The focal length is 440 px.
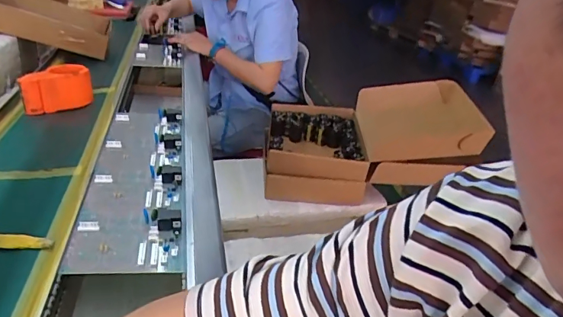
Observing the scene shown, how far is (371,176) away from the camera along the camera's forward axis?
1085 millimetres

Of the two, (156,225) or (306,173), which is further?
(306,173)

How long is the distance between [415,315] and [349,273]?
4.2 cm

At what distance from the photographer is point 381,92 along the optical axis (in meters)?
1.29

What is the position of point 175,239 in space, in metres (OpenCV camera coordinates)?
(-0.137, 0.105, 0.560)

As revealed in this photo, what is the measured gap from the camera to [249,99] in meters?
1.43

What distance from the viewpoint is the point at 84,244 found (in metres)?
0.53

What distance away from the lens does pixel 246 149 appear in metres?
1.44

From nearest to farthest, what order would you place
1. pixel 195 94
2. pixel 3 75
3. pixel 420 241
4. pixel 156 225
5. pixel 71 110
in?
pixel 420 241 < pixel 156 225 < pixel 71 110 < pixel 3 75 < pixel 195 94

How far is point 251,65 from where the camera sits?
134.3cm

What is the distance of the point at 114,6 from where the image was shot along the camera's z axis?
1.75 m

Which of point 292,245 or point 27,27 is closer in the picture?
point 292,245

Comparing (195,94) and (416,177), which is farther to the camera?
(195,94)

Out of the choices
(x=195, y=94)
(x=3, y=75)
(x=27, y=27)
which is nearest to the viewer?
(x=3, y=75)

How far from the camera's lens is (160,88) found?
4.218 feet

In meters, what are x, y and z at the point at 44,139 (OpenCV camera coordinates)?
(-0.475, -0.039, 0.841)

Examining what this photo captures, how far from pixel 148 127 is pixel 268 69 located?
0.58 meters

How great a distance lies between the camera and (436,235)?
240 mm

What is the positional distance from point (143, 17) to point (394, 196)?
0.96 metres

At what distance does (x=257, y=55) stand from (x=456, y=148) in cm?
64.5

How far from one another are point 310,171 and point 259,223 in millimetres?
175

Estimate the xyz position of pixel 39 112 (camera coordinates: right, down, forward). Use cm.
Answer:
(-47.8, -9.1, 82.6)

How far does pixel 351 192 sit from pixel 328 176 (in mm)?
71
